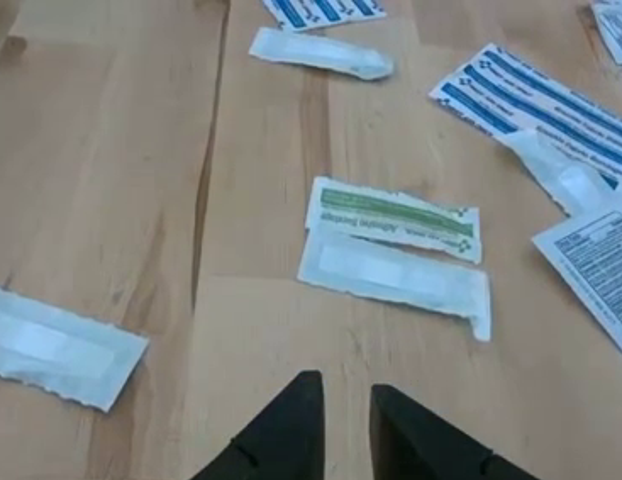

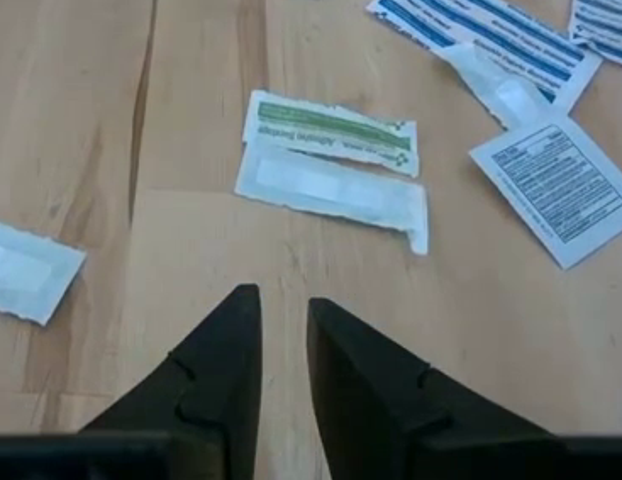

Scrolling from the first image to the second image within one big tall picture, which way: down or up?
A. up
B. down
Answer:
B
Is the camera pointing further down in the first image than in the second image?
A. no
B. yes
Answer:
A
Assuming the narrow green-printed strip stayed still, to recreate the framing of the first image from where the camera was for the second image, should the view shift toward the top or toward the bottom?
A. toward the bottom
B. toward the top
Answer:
B
